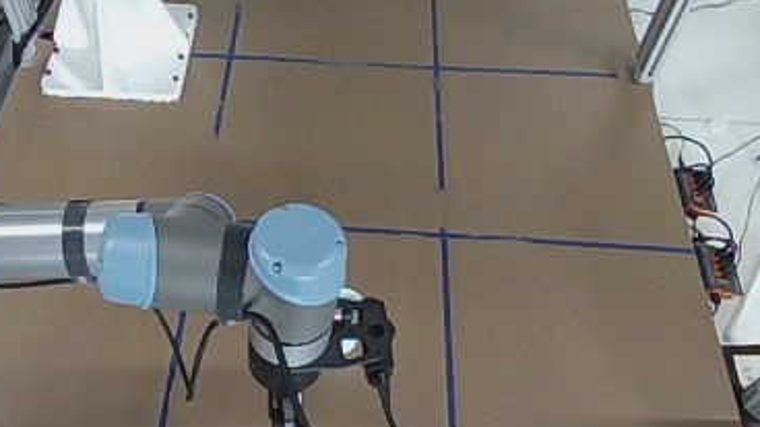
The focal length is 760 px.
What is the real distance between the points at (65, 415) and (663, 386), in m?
0.846
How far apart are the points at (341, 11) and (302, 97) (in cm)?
27.0
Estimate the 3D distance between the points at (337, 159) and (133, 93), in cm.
40.4
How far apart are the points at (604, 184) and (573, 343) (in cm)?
32.8
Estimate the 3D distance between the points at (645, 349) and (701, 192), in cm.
41.6
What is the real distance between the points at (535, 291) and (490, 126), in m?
0.353
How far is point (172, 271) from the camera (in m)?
0.587
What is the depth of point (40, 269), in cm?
72.3
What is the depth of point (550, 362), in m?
1.111
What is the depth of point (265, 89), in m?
1.438
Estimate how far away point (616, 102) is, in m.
1.411
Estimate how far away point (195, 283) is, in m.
0.589
